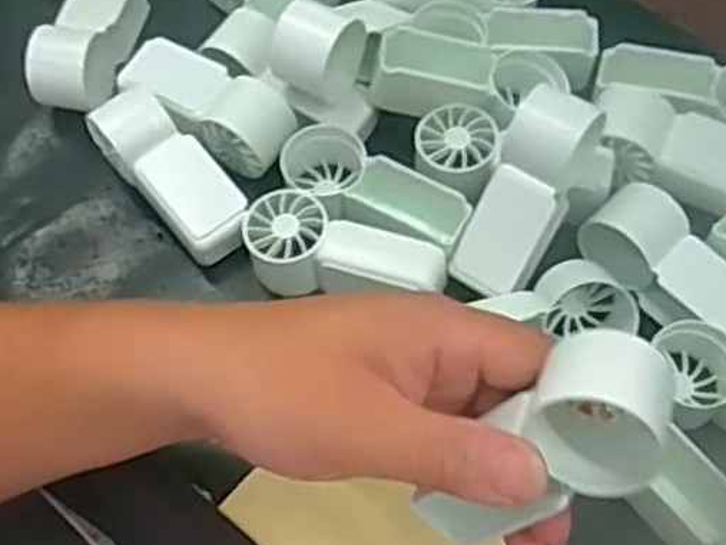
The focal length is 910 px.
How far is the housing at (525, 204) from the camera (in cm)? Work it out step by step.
Opposite edges: (571, 94), (478, 294)
Real size ≈ 9.9 cm
Apparent size = √((571 - 478)² + (294 - 94)²) = 221 px
Distance from the camera = focal length × real size / apparent size = 910 × 9.9 / 221 = 40.8 cm
